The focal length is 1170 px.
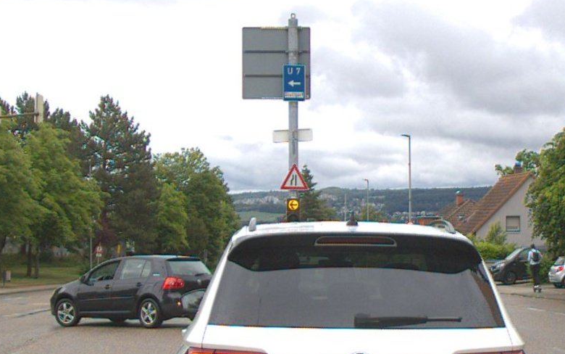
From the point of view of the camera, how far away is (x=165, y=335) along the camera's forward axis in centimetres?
2192

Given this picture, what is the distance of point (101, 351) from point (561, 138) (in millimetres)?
31301

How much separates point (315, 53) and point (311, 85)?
96 centimetres

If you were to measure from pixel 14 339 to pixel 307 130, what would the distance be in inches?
565

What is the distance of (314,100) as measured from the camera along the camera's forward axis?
34.1m

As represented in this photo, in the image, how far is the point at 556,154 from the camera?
46903 millimetres

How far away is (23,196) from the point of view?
2588 inches

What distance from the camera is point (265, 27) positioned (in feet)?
113

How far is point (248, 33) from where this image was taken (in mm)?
34559

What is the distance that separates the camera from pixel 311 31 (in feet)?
113

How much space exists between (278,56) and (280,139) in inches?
90.3

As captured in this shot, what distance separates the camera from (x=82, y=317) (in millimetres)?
26095

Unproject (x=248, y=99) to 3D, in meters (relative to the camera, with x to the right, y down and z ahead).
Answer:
(-0.99, -2.16, 34.56)

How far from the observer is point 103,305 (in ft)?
83.5

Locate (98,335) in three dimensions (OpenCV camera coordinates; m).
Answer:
(-3.47, 2.85, 22.15)

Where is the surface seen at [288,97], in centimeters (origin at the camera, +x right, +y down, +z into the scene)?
(19, -219, 3410)
